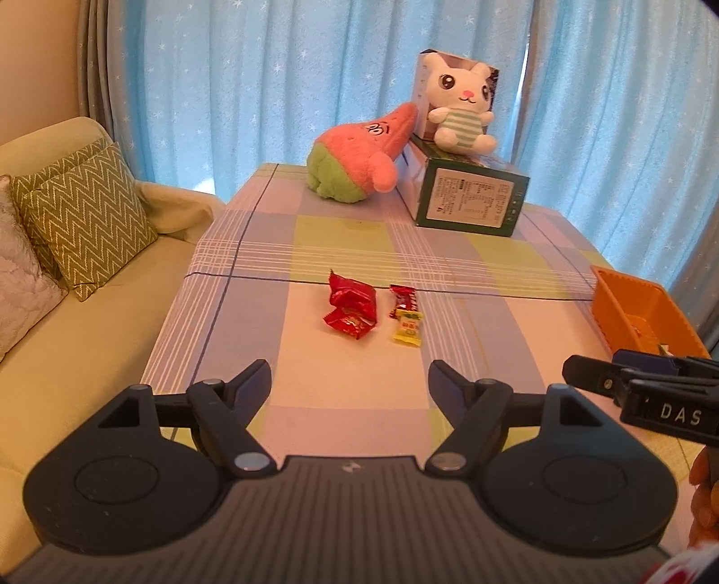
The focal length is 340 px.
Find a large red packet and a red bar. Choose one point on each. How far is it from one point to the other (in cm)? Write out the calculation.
Large red packet: at (353, 294), depth ≈ 36.5 cm
Red bar: at (405, 300), depth ≈ 39.1 cm
Offset across the image ≈ 6.1 cm
Depth offset = 39.1 - 36.5 = 2.6 cm
Total distance = √(offset across the image² + depth offset²) = √(6.1² + 2.6²) = 6.6 cm
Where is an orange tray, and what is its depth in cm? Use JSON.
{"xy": [629, 297], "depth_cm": 43.8}
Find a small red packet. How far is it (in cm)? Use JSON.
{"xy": [349, 324], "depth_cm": 34.7}
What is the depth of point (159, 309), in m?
0.78
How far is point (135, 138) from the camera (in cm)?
102.0
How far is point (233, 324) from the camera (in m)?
0.35
